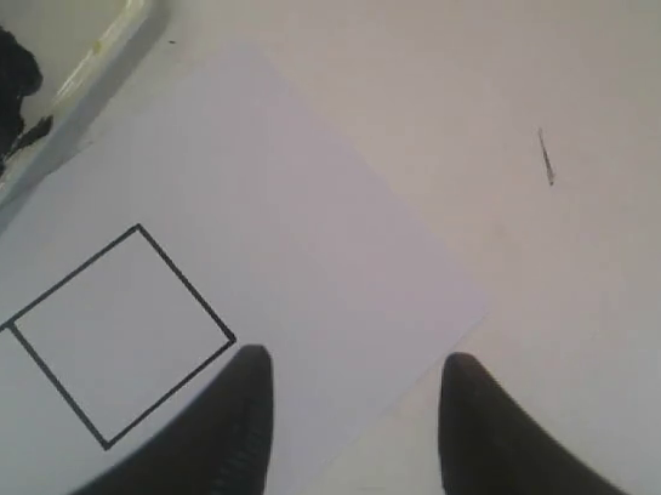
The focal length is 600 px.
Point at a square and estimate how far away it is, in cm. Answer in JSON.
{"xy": [92, 340], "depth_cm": 31.5}
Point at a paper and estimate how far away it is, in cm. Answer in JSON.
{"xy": [222, 225], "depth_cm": 34.0}
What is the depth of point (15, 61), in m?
0.334
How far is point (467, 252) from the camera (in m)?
0.345
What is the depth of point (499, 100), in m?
0.376
